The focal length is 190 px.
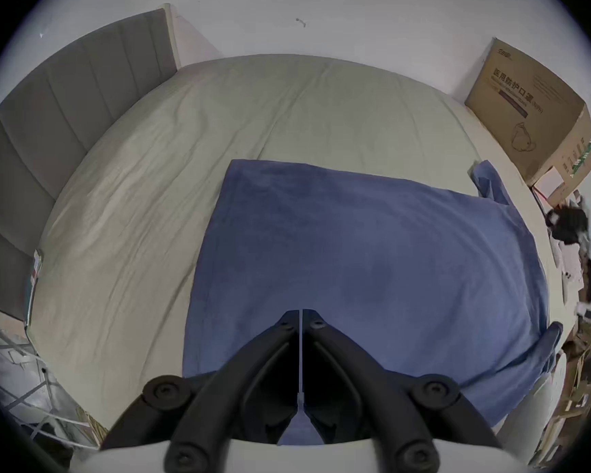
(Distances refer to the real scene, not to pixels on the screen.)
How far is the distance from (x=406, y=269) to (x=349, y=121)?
28.3 cm

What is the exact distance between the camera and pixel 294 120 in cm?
30.7

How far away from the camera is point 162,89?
439 millimetres

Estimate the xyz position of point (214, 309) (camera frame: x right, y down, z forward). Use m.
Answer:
(-0.077, 0.070, 0.167)

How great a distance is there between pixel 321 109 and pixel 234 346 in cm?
41.1

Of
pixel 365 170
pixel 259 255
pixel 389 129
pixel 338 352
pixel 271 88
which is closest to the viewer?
pixel 338 352

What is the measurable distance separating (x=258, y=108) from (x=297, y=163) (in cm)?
18.7

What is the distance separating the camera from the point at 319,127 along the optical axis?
29.8 cm

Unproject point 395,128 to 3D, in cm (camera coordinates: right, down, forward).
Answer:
(20.6, -22.1, 32.4)

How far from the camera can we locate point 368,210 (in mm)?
225

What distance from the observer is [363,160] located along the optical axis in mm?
266

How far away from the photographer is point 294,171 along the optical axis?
0.807ft

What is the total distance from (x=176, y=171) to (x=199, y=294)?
0.623 ft

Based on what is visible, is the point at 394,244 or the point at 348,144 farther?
the point at 348,144

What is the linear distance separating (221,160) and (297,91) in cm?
28.1

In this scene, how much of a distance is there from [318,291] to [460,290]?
188mm

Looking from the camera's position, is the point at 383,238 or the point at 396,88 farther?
the point at 396,88

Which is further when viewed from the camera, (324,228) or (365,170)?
(365,170)

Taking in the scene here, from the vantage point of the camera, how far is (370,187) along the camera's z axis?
0.793 ft

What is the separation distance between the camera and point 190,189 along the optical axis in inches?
9.02

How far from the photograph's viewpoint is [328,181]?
242 mm

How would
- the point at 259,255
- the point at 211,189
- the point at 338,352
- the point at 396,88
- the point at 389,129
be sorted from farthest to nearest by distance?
the point at 396,88 > the point at 389,129 > the point at 211,189 > the point at 259,255 > the point at 338,352

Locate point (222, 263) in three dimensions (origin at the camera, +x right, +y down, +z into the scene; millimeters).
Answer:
(-74, 28, 187)
